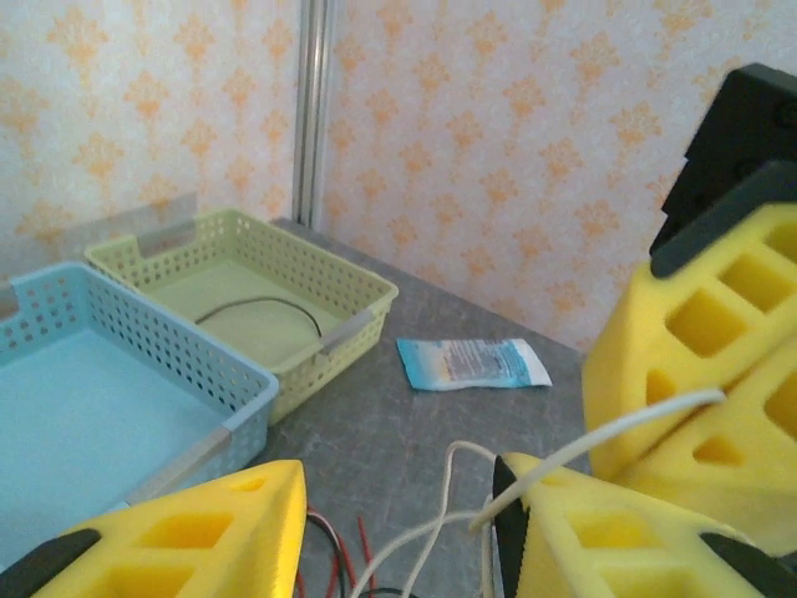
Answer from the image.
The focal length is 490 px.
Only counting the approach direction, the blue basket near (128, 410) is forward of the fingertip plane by 29.5 cm.
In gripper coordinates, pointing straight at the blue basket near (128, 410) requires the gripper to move down.
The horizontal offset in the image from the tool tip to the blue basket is 25.5 cm left.
